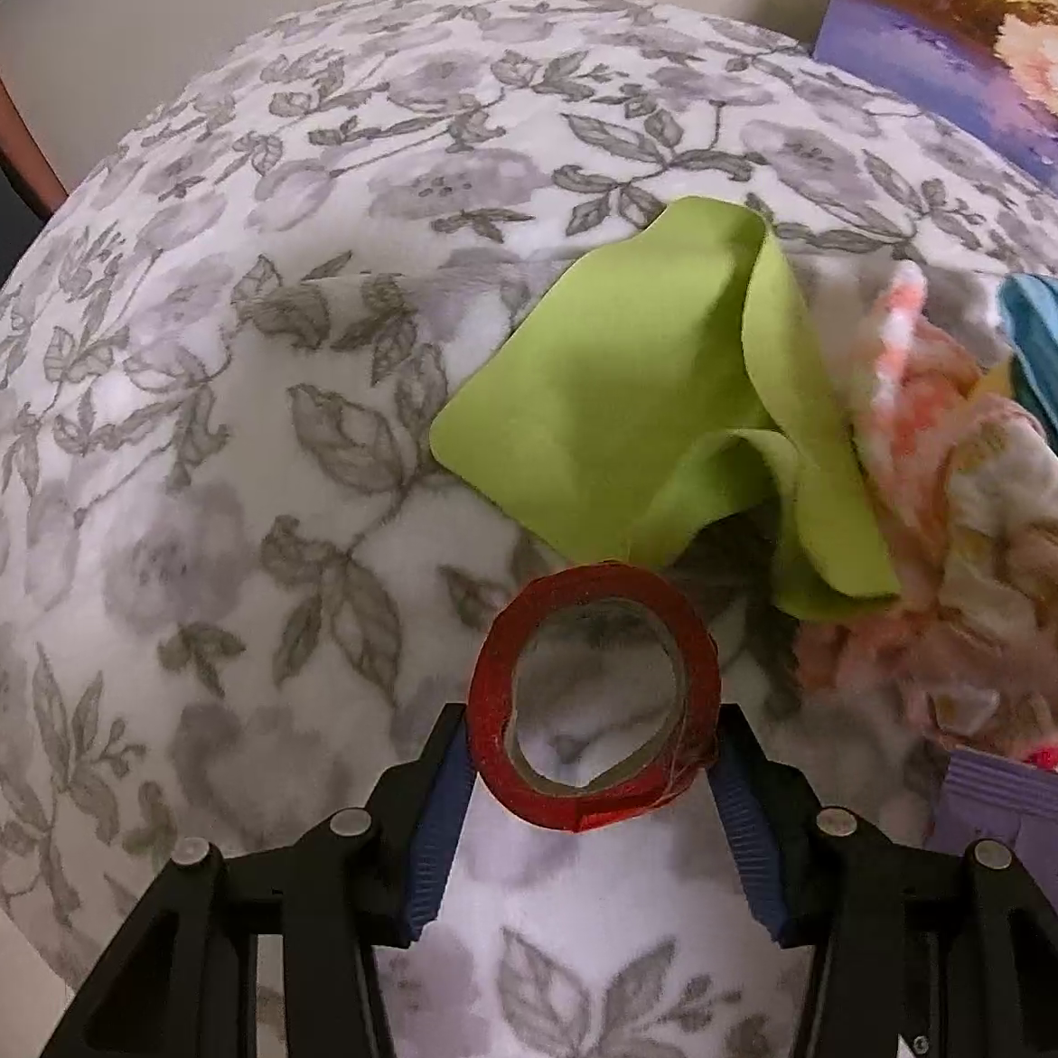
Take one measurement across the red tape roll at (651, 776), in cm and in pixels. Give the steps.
Physical size ≈ 5.4 cm
Edge pixels: (553, 573), (630, 817)
Size in pixels = √((630 - 553)² + (817 - 573)²) = 256 px
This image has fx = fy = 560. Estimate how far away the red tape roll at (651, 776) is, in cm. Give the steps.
Depth = focal length · physical size / size in pixels = 560 · 5.4 / 256 = 11.8 cm
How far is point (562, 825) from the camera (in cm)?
10.6
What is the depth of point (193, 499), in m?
0.155
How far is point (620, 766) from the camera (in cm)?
11.3
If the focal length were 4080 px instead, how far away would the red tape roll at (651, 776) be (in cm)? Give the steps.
Depth = focal length · physical size / size in pixels = 4080 · 5.4 / 256 = 86.1 cm
